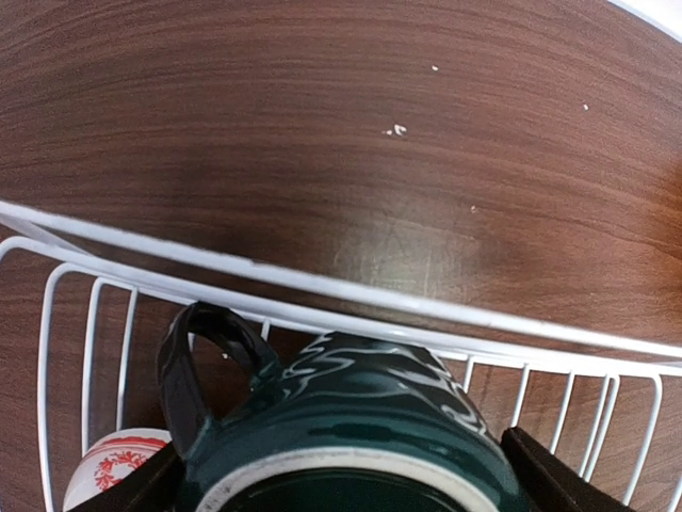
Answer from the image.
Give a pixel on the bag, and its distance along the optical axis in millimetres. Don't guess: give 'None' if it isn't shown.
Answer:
None
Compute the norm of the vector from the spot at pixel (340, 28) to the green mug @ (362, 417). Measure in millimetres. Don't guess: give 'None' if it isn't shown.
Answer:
201 millimetres
